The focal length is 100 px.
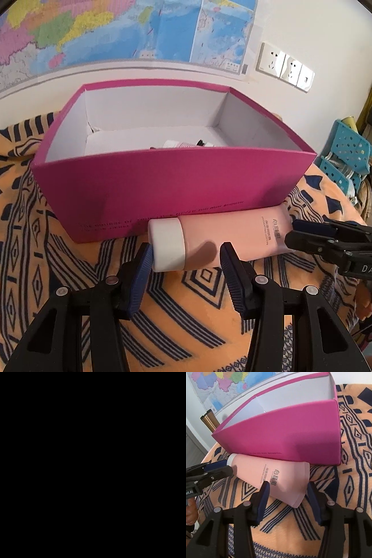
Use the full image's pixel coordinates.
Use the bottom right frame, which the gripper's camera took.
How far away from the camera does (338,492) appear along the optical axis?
4.57 inches

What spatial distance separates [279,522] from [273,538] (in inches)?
1.05

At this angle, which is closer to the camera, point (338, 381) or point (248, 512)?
point (248, 512)

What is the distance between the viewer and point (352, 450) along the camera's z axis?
0.455 ft

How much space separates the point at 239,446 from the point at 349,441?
22.0 centimetres

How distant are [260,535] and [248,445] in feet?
0.516

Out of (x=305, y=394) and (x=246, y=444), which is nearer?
(x=246, y=444)

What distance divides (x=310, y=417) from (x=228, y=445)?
0.210 m

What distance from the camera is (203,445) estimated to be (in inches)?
46.81

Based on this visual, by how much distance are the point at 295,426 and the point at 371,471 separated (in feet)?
0.417

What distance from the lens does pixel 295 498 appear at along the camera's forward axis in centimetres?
12.5

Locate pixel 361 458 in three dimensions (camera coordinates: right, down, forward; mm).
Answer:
(127, -8, 121)

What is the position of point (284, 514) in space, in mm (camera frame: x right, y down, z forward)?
(7, 71, 134)

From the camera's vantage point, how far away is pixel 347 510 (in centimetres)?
6.4

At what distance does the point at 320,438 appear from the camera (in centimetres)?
10.9

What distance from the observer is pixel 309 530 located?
0.104 m

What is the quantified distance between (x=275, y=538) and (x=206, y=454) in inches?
62.46

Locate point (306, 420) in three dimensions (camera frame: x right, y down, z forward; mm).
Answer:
(28, -46, 95)

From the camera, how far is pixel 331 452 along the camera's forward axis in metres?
0.120

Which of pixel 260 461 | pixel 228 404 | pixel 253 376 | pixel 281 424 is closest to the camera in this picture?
pixel 281 424

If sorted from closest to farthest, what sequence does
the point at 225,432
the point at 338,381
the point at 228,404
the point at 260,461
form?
1. the point at 260,461
2. the point at 225,432
3. the point at 338,381
4. the point at 228,404

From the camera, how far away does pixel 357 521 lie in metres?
0.048

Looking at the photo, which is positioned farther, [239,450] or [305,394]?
[305,394]
